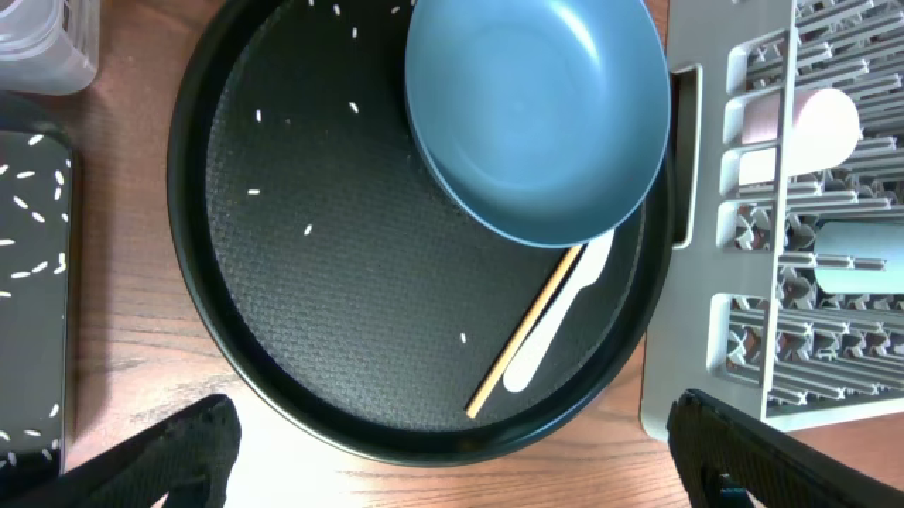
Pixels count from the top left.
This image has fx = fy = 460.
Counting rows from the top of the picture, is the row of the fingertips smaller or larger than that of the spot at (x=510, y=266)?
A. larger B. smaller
A
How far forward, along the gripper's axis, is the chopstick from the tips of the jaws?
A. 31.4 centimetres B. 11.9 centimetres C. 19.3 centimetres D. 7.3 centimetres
C
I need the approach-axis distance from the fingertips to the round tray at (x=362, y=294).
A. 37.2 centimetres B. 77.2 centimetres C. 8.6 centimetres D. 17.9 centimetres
D
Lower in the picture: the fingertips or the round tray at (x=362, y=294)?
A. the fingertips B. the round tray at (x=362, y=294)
A
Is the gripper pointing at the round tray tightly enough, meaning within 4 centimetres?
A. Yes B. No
B
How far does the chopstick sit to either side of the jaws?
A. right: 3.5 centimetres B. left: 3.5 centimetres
A
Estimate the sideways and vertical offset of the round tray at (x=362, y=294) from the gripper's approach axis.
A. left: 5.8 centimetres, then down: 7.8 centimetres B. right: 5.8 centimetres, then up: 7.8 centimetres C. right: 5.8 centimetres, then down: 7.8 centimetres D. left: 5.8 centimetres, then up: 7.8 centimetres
A
